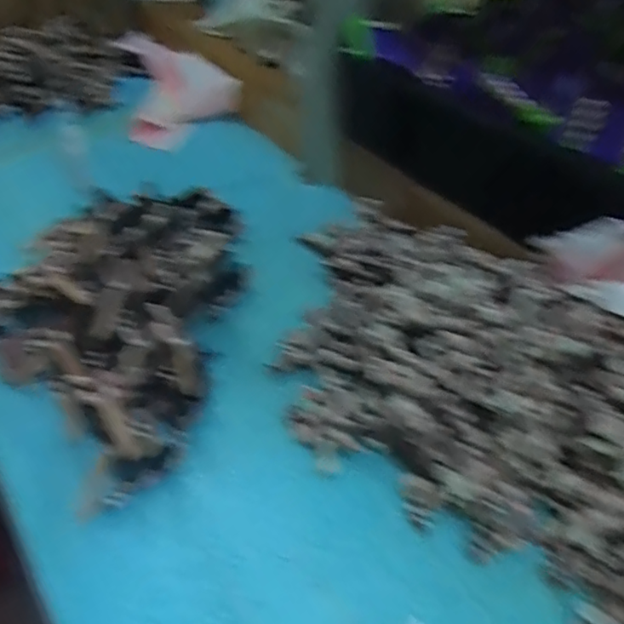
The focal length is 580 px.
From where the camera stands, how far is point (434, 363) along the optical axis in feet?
1.271

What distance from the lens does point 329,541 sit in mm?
367

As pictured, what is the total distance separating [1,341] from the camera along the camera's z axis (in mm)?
439

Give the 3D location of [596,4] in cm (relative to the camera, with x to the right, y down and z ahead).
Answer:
(24.6, -26.7, 53.6)

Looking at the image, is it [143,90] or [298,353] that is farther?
[143,90]

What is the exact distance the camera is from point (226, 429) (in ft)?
1.350

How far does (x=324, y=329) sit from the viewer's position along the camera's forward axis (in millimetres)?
478

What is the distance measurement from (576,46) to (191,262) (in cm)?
35.4

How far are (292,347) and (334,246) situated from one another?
0.448 ft

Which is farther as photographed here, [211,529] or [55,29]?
[55,29]

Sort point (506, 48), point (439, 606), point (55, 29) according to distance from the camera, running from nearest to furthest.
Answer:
1. point (439, 606)
2. point (506, 48)
3. point (55, 29)

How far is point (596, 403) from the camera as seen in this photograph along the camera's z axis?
0.371m

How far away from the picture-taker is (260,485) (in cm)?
38.8

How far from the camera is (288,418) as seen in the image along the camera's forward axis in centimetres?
41.6

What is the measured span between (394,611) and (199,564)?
120 millimetres

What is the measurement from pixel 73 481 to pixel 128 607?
8.9 cm

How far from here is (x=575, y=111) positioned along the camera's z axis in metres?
0.452

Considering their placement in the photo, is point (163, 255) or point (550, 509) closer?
point (550, 509)

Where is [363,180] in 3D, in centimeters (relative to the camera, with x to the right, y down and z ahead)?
(5.1, -13.6, 61.0)

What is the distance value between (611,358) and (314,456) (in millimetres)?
199

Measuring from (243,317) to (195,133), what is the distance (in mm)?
328

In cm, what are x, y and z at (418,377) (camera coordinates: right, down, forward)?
(6.8, 4.3, 38.2)

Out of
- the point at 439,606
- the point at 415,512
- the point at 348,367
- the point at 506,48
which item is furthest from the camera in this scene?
the point at 506,48
